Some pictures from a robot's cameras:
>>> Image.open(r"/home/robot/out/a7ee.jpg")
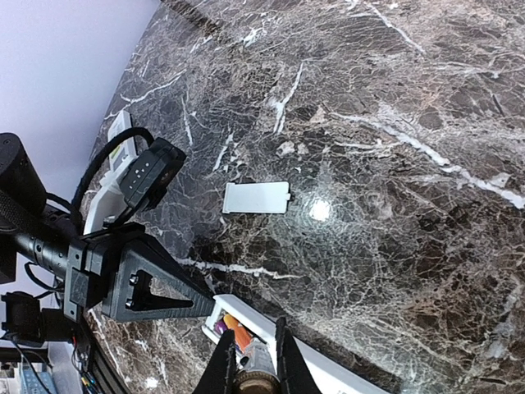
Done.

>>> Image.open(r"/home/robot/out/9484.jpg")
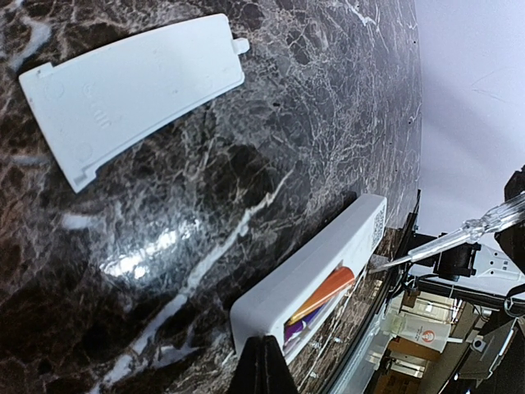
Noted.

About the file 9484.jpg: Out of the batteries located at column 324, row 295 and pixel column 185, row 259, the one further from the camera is the batteries located at column 324, row 295.
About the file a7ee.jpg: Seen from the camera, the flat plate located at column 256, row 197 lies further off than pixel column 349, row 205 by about five centimetres.
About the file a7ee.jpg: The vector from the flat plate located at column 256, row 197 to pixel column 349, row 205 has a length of eight centimetres.
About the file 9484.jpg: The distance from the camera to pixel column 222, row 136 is nine centimetres.
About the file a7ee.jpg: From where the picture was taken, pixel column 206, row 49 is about thirty-three centimetres away.
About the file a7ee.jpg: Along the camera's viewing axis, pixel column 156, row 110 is thirty-seven centimetres out.
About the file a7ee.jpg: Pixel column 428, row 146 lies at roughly fifteen centimetres from the camera.
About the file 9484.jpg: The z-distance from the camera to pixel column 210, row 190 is nine centimetres.
